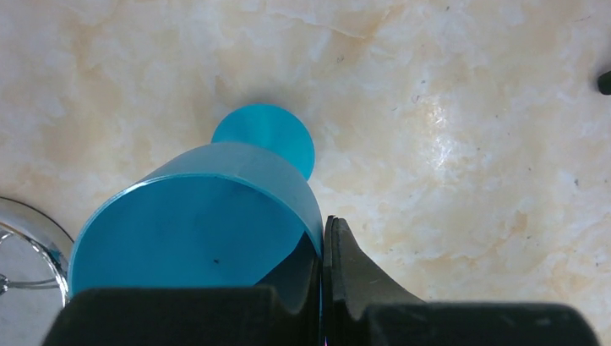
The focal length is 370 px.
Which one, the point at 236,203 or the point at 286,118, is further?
the point at 286,118

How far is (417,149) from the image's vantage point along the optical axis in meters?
0.287

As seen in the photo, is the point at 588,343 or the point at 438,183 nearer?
the point at 588,343

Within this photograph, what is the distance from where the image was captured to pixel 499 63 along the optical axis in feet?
0.891

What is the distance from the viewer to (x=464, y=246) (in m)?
0.305

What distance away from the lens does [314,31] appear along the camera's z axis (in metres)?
0.269

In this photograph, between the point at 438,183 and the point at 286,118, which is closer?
the point at 286,118

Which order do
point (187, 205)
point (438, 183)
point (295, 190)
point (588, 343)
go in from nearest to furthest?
point (588, 343) < point (295, 190) < point (187, 205) < point (438, 183)

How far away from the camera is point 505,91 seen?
0.276 metres

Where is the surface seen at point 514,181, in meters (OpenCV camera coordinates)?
(0.173, 0.007, 0.291)

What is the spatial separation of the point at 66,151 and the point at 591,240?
1.452 feet

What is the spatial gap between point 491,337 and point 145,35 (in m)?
0.298

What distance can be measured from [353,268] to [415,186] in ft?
0.711

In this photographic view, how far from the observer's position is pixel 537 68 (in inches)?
10.70

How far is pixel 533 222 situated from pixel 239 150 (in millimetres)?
276

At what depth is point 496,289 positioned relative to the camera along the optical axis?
1.028ft

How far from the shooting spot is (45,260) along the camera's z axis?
0.970ft

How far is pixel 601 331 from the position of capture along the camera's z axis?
32.2 centimetres

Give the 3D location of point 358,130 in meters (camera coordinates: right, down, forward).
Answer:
(0.042, -0.033, 0.285)

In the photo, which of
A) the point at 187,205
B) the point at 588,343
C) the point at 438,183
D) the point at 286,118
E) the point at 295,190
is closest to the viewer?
the point at 588,343

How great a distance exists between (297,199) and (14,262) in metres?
0.287

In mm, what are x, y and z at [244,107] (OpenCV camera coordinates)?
(-42, -45, 259)

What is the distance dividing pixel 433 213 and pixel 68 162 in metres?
0.295
